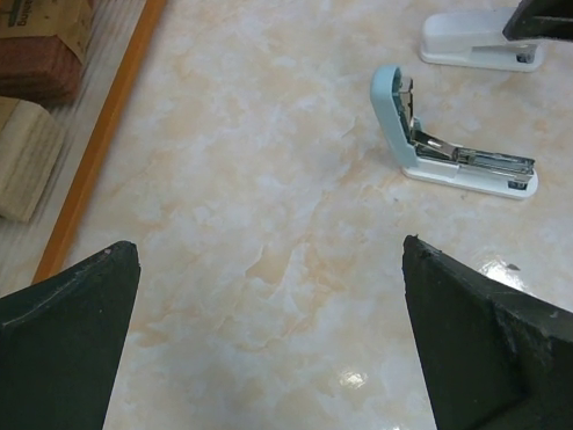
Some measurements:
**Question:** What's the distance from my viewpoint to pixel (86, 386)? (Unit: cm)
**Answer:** I'd say 11.0 cm.

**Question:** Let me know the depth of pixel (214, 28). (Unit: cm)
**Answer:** Pixel (214, 28) sits about 48.5 cm away.

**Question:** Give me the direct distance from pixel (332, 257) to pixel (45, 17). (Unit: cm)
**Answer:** They're about 36.0 cm apart.

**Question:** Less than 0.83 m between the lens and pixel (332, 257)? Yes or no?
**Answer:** Yes.

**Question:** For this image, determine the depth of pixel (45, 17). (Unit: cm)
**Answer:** The depth is 42.3 cm.

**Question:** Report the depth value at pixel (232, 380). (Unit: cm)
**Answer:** About 35.0 cm from the camera.

